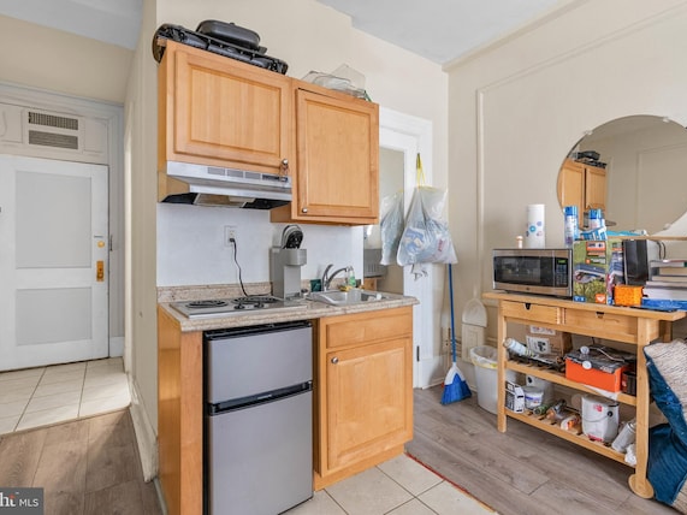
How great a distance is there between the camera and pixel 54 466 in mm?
1989

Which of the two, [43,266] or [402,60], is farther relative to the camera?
[43,266]

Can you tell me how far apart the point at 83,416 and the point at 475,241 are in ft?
10.7

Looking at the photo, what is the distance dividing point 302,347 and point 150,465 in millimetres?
1115

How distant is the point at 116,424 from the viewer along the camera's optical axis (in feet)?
8.15

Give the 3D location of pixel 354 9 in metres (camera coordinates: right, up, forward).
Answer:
(0.08, 1.72, 2.51)

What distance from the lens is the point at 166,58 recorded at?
1.60 meters

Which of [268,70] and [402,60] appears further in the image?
[402,60]

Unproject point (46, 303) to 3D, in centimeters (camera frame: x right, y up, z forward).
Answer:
(-301, -47, 369)

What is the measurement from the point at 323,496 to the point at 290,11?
2.80 meters

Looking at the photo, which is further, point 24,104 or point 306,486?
point 24,104

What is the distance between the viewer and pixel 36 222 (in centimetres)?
363

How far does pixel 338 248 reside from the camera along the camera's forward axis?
2518mm

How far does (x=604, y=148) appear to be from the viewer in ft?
7.53

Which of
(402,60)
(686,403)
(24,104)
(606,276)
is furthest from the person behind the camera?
(24,104)

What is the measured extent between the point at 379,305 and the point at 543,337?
4.01 ft

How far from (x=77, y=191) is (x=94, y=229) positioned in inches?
16.1

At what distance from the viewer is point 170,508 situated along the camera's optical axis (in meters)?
1.56

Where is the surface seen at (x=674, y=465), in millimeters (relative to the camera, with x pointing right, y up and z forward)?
(1509, -946, 1646)

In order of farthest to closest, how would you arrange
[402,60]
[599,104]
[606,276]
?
[402,60]
[599,104]
[606,276]

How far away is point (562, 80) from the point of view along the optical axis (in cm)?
249

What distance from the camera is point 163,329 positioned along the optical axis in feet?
5.65

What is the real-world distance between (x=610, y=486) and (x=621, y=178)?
1.72 meters
